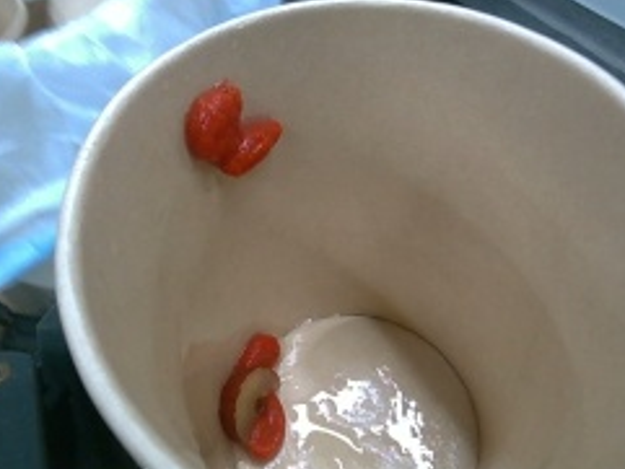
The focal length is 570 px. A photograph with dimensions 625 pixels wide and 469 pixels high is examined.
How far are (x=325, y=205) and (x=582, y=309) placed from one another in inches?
2.29

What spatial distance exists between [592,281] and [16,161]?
0.685 ft

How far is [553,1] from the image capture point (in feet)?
5.353

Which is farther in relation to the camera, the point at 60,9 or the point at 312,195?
the point at 60,9

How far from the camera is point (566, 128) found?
88 mm

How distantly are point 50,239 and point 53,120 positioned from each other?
0.050 m

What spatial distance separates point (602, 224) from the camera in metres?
0.086

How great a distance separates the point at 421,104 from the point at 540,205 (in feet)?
0.090

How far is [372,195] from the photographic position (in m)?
0.127

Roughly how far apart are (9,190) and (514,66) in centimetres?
20.4

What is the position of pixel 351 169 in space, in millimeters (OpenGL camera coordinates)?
(8, 14, -120)

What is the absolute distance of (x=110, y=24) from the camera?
211 mm

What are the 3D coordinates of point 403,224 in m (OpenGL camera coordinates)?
(0.021, 0.002, -0.132)

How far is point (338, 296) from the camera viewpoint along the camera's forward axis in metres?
0.159

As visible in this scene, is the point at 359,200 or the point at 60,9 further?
the point at 60,9

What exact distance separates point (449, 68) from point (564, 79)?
18 mm

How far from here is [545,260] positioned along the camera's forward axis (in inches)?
3.94

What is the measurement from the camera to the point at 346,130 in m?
0.110

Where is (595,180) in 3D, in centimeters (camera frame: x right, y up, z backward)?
(4.3, 0.8, -8.7)

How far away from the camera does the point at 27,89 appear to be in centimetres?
20.6
